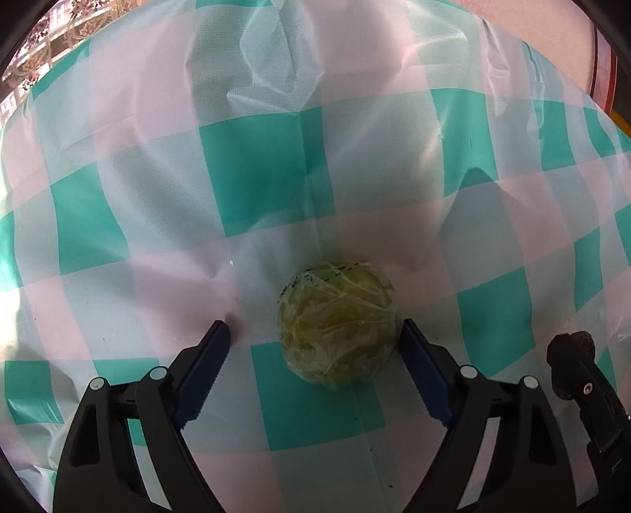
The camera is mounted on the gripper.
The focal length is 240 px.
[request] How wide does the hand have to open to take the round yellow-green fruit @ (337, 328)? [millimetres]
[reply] 52mm wide.
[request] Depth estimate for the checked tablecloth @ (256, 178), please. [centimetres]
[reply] 10.2cm, roughly.
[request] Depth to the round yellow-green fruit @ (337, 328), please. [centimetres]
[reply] Maybe 8.9cm.
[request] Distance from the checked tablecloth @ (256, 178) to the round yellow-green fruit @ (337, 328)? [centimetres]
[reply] About 7.2cm, straight-line.
